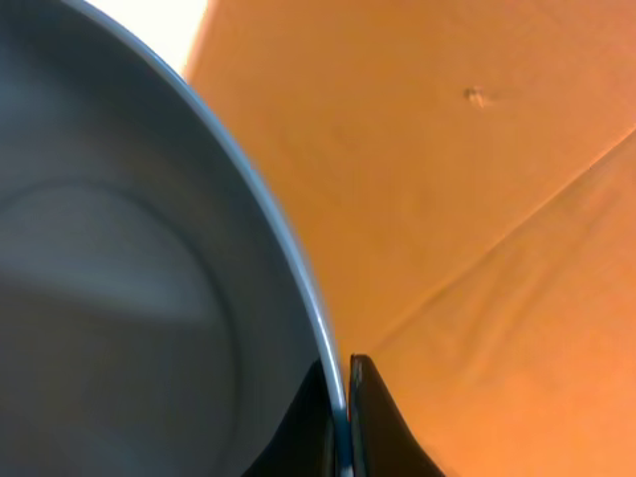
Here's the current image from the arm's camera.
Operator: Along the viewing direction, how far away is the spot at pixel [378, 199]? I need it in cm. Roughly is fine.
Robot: 46 centimeters
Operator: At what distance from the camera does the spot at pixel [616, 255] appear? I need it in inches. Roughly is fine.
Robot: 14 inches
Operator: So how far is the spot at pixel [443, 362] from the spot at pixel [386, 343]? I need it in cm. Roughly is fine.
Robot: 7 centimeters
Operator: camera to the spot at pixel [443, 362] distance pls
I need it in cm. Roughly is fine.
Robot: 49 centimeters
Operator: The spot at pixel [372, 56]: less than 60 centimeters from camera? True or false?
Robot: True
